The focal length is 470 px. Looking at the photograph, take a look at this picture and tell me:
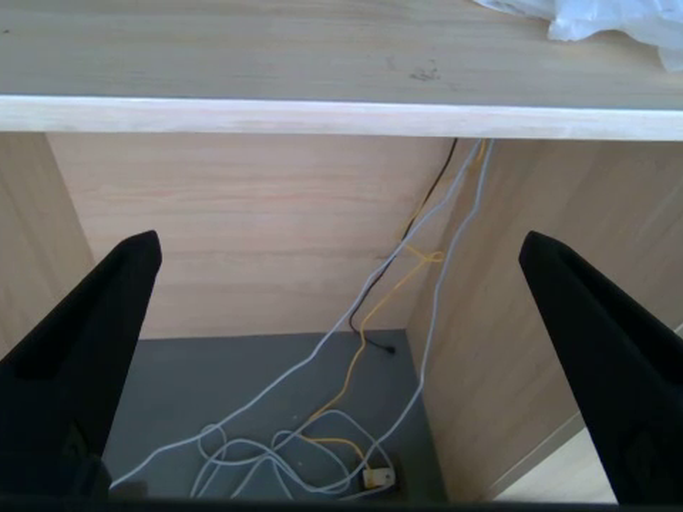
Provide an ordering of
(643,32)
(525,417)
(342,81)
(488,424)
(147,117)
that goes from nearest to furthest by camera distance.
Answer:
(147,117)
(342,81)
(643,32)
(525,417)
(488,424)

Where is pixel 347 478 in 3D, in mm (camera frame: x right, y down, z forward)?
(13, 490, 1041)

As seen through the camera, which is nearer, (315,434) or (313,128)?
(313,128)

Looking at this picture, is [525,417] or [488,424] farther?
[488,424]

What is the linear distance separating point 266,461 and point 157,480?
237 mm

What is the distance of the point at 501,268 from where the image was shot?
0.82 meters

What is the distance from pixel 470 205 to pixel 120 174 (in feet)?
2.09

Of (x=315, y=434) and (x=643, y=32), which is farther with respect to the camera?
(x=315, y=434)

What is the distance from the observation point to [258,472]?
1027 millimetres

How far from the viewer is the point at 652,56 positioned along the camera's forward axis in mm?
294

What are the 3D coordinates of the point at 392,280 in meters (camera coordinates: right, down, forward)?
(0.117, 0.059, 1.132)

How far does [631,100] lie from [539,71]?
0.05 meters

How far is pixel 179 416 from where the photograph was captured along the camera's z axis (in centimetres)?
108.2

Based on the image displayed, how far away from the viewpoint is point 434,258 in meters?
1.07

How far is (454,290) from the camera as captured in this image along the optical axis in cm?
98.8

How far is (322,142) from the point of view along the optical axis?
83.6cm

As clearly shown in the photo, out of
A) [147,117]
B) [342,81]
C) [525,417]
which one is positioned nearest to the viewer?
[147,117]

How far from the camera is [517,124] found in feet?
0.76

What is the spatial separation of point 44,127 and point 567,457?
0.78 metres

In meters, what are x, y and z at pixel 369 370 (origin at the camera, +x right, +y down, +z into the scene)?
(0.068, 0.290, 1.205)

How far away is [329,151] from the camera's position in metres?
0.85

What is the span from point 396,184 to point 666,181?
470 millimetres

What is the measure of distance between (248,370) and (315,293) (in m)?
0.26
